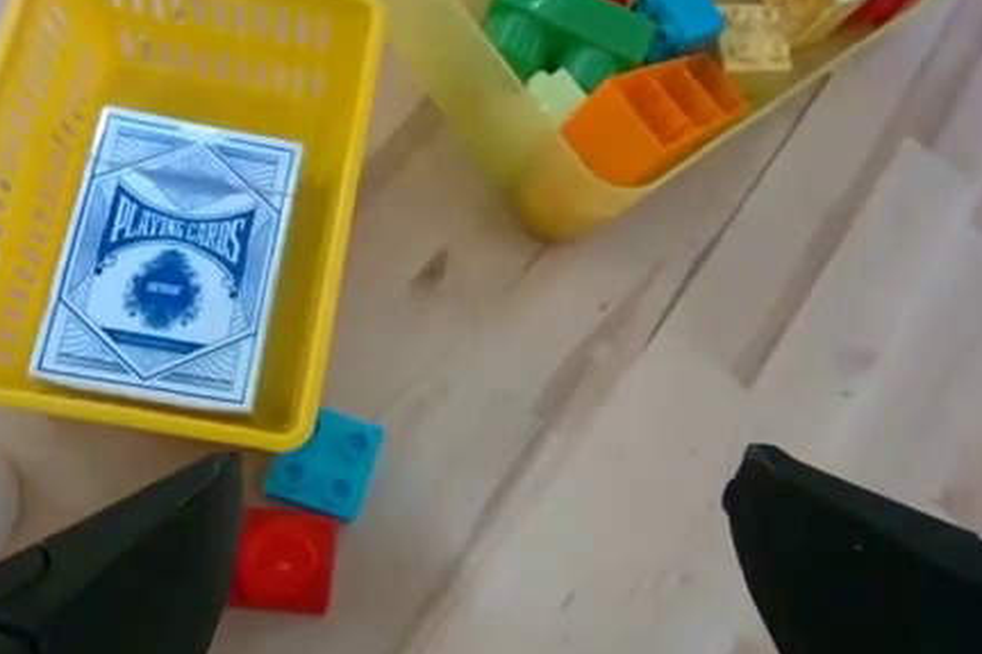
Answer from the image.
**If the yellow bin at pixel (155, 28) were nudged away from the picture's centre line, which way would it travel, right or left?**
Left

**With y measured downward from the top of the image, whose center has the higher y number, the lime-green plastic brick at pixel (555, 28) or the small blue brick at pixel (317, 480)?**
The small blue brick

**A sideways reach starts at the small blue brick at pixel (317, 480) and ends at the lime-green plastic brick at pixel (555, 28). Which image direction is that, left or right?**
Right

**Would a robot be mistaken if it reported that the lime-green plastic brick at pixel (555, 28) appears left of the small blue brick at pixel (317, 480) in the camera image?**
Yes

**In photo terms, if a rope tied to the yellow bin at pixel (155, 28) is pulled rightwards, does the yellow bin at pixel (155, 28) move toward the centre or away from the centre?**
Toward the centre

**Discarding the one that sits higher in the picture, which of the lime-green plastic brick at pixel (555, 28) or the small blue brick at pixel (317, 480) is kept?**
The small blue brick

